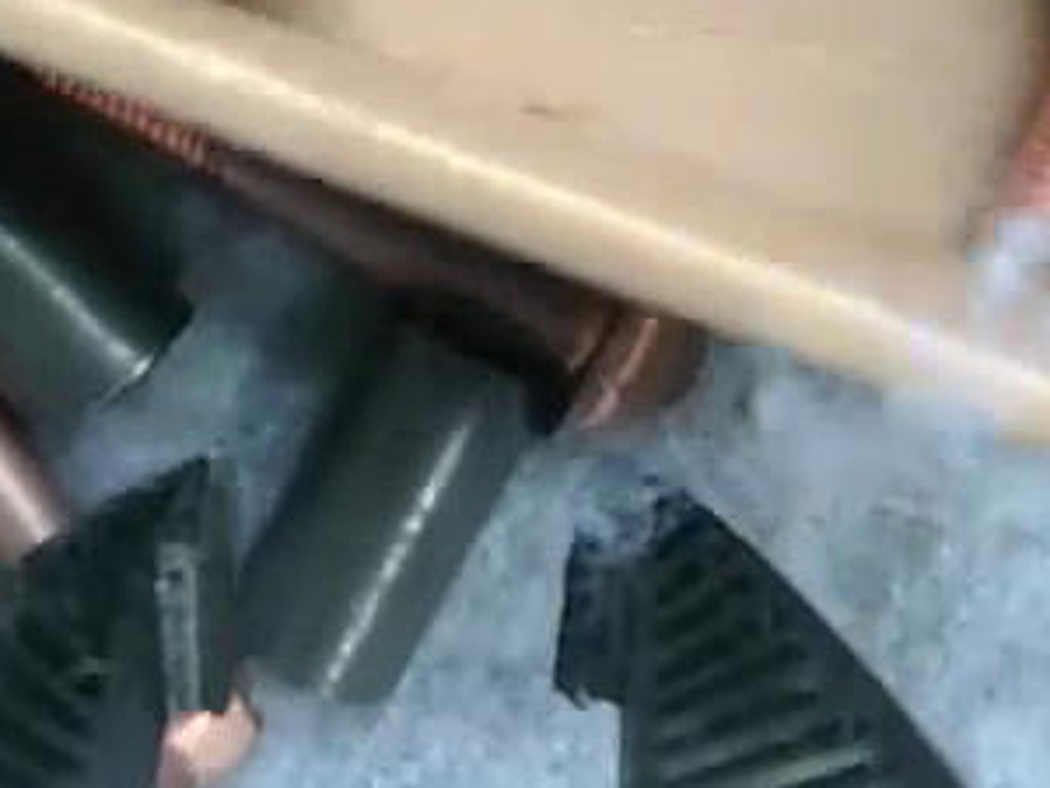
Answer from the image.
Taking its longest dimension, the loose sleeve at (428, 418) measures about 3 centimetres.
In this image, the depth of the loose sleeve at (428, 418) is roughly 14 centimetres.
